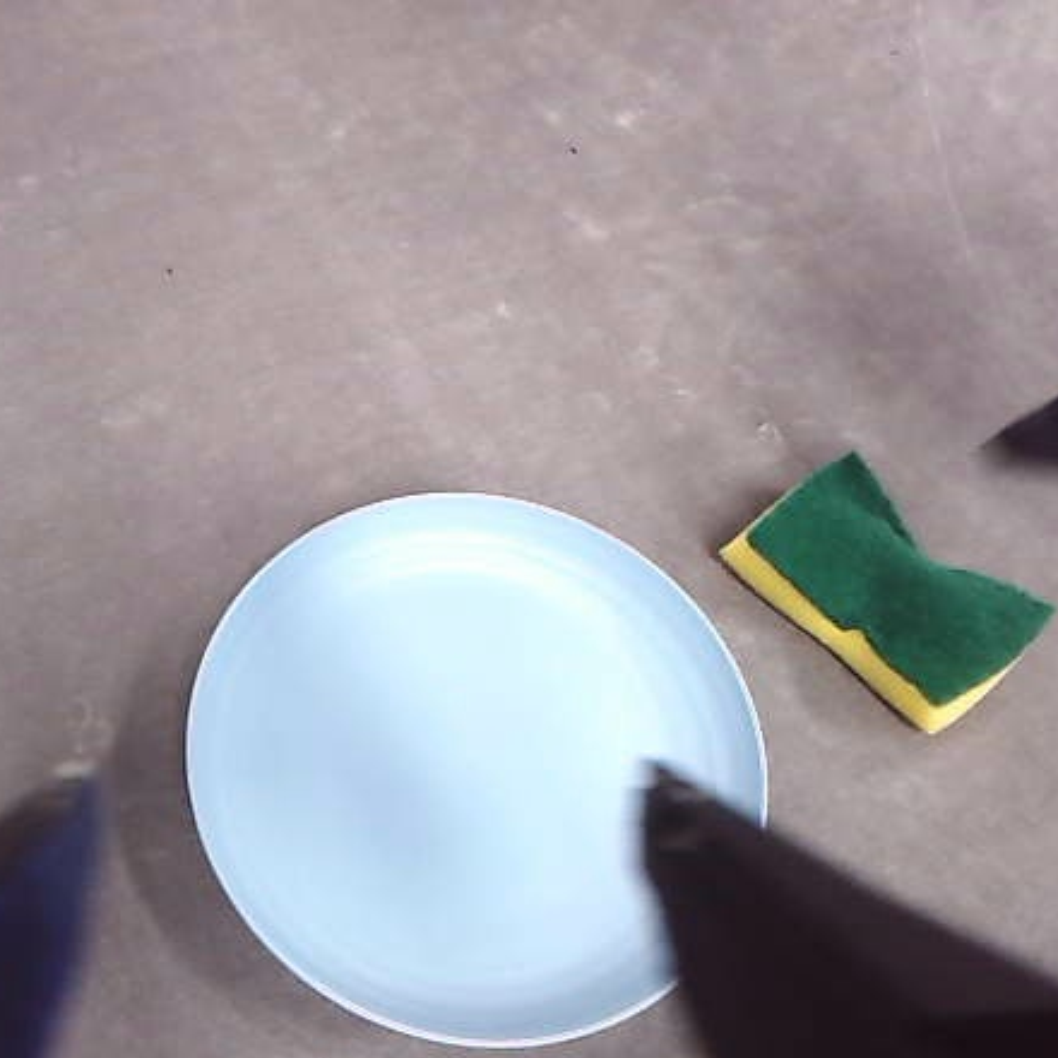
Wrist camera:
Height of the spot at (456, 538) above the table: 17 mm
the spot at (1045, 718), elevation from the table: 0 mm
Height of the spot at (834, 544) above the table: 32 mm
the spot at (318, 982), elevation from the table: 22 mm
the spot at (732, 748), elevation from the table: 16 mm
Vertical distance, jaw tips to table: 245 mm
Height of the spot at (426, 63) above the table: 0 mm
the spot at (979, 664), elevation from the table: 34 mm
